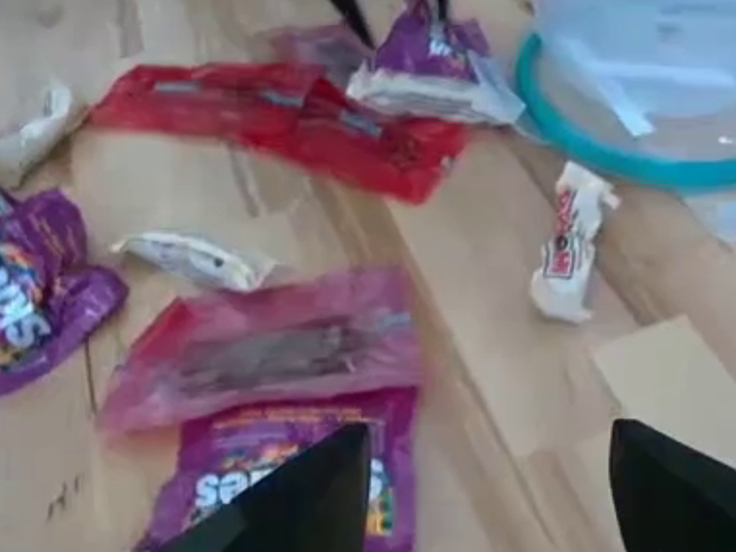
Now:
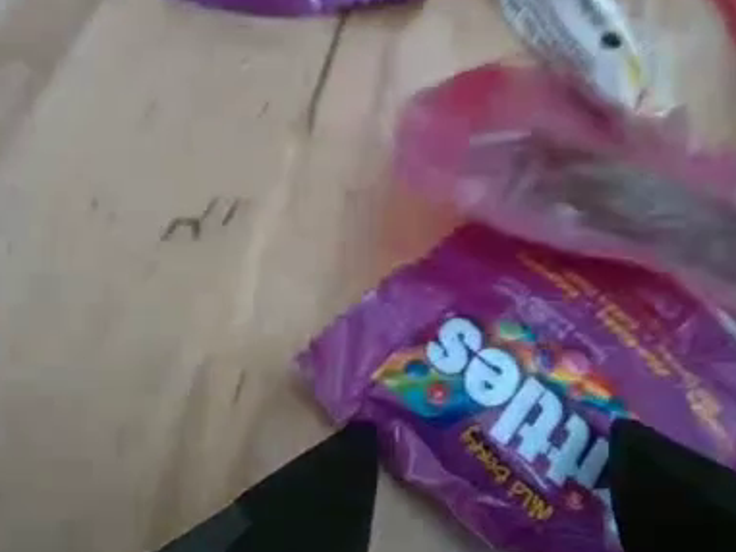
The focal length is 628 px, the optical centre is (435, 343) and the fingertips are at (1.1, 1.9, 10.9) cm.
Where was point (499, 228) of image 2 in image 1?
[190, 418]
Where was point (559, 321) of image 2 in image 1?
[253, 437]
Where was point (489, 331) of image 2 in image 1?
[220, 469]
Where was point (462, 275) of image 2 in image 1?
[199, 451]
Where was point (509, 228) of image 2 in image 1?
[192, 416]
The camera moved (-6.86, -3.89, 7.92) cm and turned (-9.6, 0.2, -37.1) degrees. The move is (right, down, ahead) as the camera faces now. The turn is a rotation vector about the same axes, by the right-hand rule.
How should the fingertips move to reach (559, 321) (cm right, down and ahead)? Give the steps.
Match in image 1: (253, 437)
Lens distortion: small
Without the rotation = (253, 437) rotated by (9.6, -0.2, 37.1) degrees = (263, 208)
Shift in x = 263 - 559 = -296 px
Pixels from centre = 263 - 435 = -172 px
Depth = (focal length * move right - pixels from centre * move ahead) / shift = (628 * (-6.86) - (-172) * 7.92) / (-296) = (-4308.08 - (-1362.24)) / (-296) = -2945.84 / (-296) = 10.0 cm
Right of the camera = (x - centre x) * depth / focal length = (559 - 435) * 10.0 / 628 = 2.0 cm
Down from the camera = (y - centre y) * depth / focal length = (321 - 343) * 10.0 / 628 = -0.4 cm
Offset = (right, down, depth) - fingertips = (2.0, -0.4, 10.0) - (1.1, 1.9, 10.9) = (0.9, -2.3, -0.9) cm
Would the fingertips close on that exact spot? no
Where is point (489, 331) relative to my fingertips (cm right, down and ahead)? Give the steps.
Match in image 1: (220, 469)
Lens distortion: small
Without the rotation = (220, 469) rotated by (9.6, -0.2, 37.1) degrees = (218, 214)
Shift in x = 218 - 489 = -271 px
Pixels from centre = 218 - 435 = -217 px
Depth = (focal length * move right - pixels from centre * move ahead) / shift = (628 * (-6.86) - (-217) * 7.92) / (-271) = (-4308.08 - (-1718.64)) / (-271) = -2589.44 / (-271) = 9.6 cm
Right of the camera = (x - centre x) * depth / focal length = (489 - 435) * 9.6 / 628 = 0.8 cm
Down from the camera = (y - centre y) * depth / focal length = (331 - 343) * 9.6 / 628 = -0.2 cm
Offset = (right, down, depth) - fingertips = (0.8, -0.2, 9.6) - (1.1, 1.9, 10.9) = (-0.3, -2.1, -1.3) cm
Would the fingertips close on that exact spot? no
